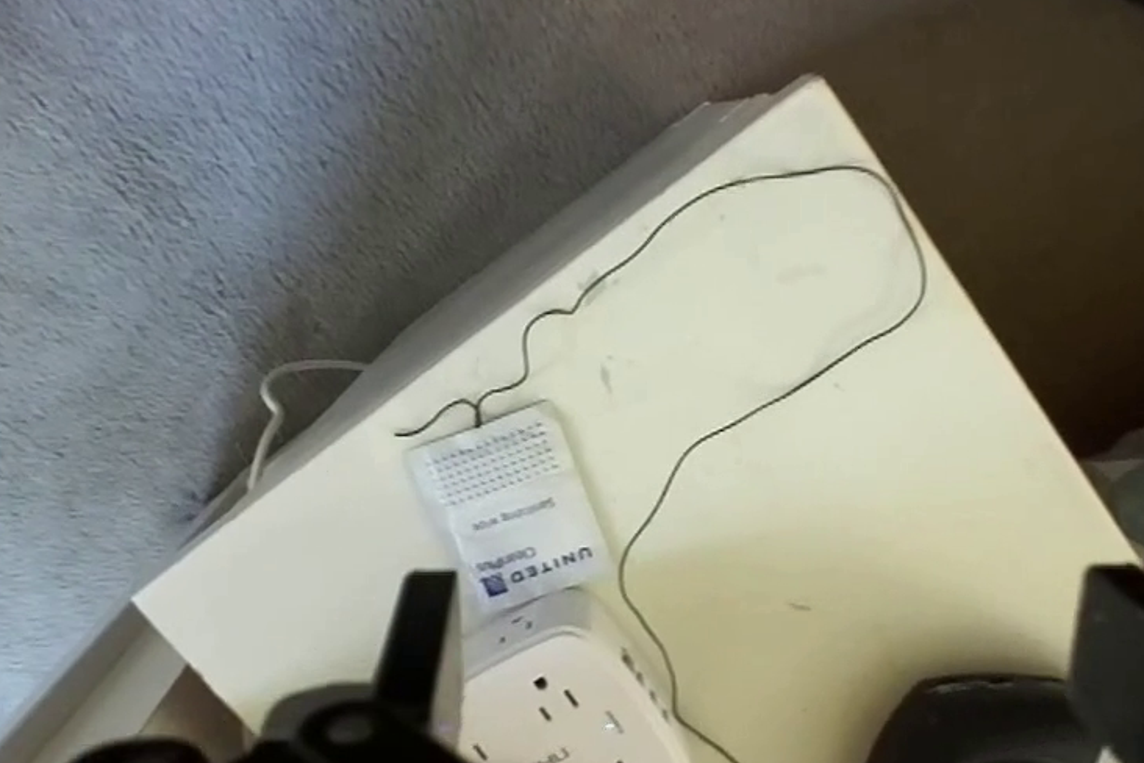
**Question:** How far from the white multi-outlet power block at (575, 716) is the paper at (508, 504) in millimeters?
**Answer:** 91

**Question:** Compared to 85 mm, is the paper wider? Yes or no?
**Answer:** no

